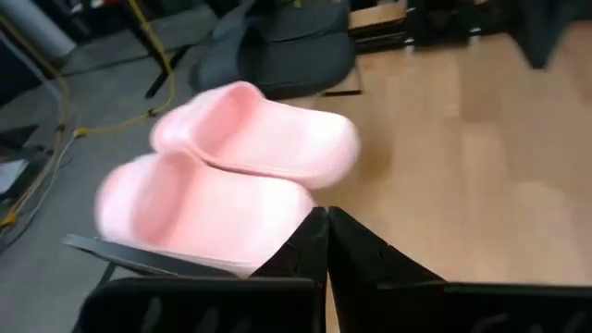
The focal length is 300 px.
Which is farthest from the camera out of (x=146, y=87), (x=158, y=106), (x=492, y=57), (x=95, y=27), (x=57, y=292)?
(x=95, y=27)

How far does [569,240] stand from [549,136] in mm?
140

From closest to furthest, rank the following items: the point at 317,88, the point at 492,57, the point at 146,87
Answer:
the point at 317,88 < the point at 492,57 < the point at 146,87

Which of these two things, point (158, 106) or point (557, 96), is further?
point (158, 106)

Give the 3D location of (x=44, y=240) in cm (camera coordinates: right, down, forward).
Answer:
(-173.0, 47.7, 201.7)

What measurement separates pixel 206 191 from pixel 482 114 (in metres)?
0.396

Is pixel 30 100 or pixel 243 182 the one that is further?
pixel 30 100

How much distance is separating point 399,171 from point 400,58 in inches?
10.17

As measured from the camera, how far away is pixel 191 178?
0.285m

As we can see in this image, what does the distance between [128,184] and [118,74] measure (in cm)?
369.0

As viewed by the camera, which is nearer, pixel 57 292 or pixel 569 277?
pixel 569 277

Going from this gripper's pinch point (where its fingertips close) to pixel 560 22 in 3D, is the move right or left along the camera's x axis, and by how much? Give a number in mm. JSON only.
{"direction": "right", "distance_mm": 177}

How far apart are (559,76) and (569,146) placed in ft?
0.427

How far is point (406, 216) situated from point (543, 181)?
16.0cm

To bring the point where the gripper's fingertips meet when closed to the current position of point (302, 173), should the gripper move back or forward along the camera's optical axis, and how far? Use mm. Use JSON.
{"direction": "forward", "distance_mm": 136}

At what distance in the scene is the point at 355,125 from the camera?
1.644 feet

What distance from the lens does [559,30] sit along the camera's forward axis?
8.36 inches

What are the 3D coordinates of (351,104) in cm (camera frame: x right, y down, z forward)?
(9.5, -11.7, 53.4)

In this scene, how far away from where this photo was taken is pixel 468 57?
1.653 ft

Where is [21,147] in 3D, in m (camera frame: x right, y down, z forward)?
(-2.628, -0.213, 2.810)

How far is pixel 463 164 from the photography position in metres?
0.394

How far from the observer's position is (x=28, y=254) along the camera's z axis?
1983 millimetres

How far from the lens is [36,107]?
3522mm

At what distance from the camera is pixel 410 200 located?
15.38 inches

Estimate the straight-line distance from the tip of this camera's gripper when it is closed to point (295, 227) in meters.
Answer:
0.112

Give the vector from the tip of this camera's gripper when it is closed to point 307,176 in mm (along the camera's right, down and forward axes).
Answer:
(-3, -14, 134)

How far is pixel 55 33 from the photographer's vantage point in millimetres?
4126
